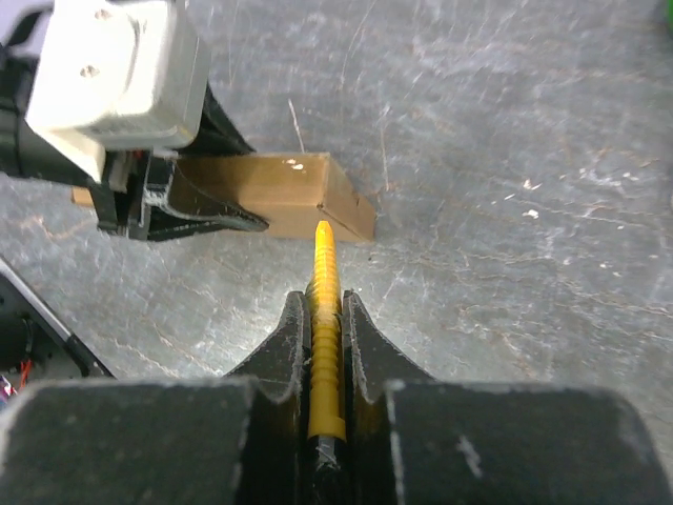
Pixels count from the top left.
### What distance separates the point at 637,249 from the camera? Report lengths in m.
About 0.308 metres.

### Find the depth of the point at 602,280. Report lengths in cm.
About 31.1 centimetres.

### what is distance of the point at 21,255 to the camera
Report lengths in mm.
About 482 millimetres.

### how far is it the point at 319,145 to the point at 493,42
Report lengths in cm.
About 18.3 centimetres.

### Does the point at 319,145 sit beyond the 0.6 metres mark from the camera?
No.

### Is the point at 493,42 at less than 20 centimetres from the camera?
No.

